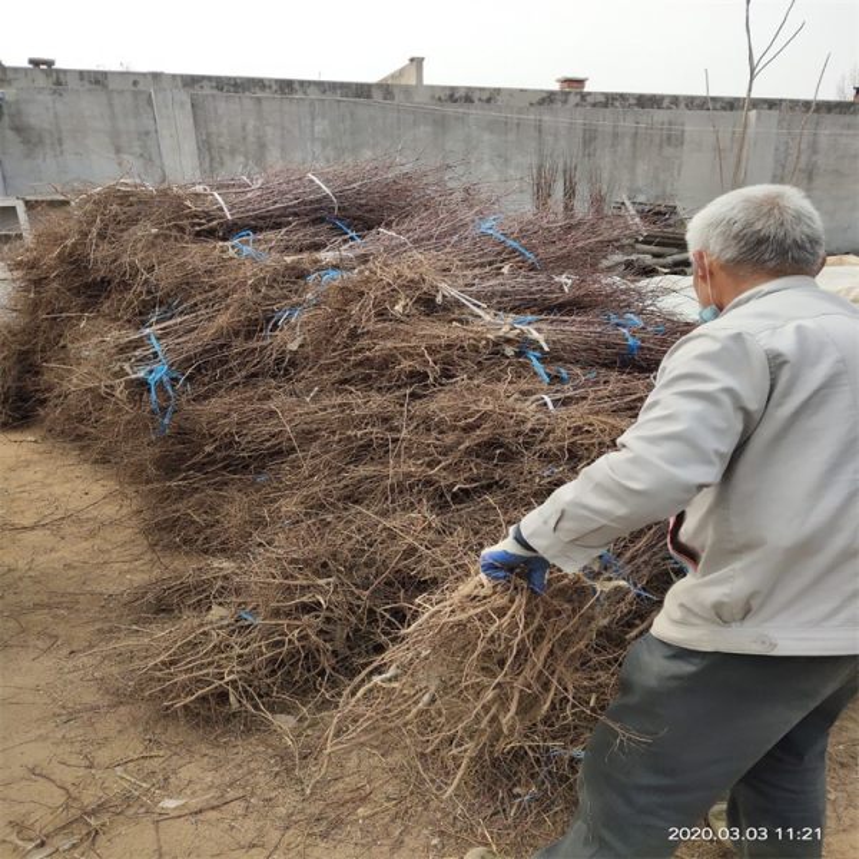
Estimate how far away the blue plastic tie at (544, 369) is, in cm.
282.4
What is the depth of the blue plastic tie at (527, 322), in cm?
307.4
